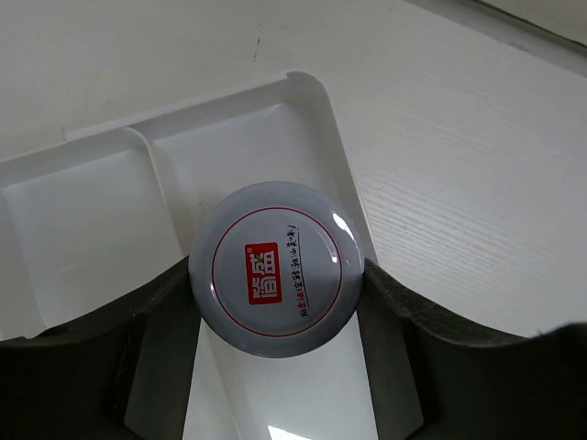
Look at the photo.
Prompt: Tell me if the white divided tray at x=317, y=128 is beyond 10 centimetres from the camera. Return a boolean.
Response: true

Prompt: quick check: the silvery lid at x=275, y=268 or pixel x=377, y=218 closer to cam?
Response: silvery lid at x=275, y=268

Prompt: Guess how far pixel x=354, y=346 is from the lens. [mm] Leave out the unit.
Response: 222

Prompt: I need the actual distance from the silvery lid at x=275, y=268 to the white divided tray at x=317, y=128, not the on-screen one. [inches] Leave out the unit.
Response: 5.0

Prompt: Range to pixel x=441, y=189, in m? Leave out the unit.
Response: 0.230

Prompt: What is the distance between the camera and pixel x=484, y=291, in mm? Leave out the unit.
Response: 230

